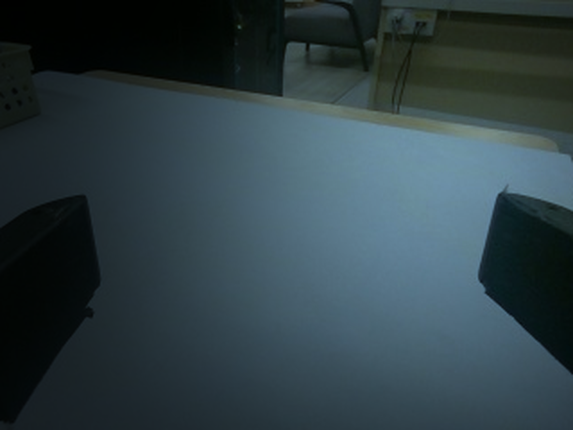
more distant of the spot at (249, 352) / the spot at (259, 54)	The spot at (259, 54).
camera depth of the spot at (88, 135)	442 mm.
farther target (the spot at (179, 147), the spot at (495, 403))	The spot at (179, 147).
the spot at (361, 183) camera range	363 mm.
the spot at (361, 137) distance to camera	455 mm.
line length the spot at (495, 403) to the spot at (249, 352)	121 mm.
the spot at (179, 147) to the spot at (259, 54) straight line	1664 mm.
